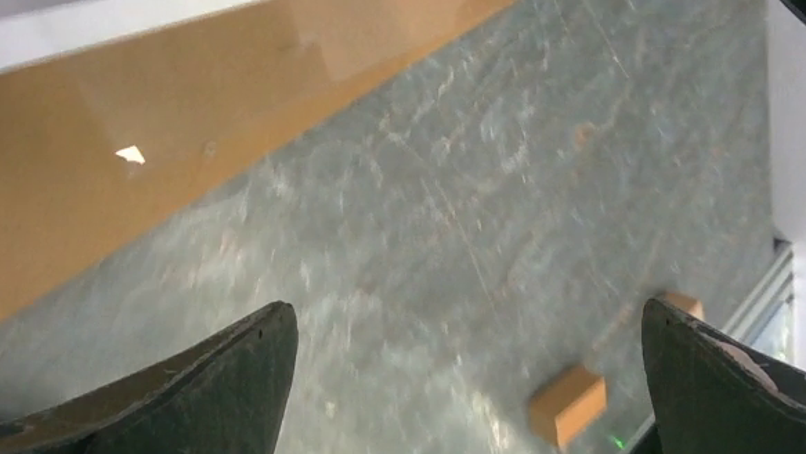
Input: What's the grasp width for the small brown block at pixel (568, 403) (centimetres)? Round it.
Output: I'd estimate 4 centimetres.
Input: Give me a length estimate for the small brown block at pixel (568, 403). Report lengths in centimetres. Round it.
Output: It's about 6 centimetres long.
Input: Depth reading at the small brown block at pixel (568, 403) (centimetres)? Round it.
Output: Looks like 38 centimetres.
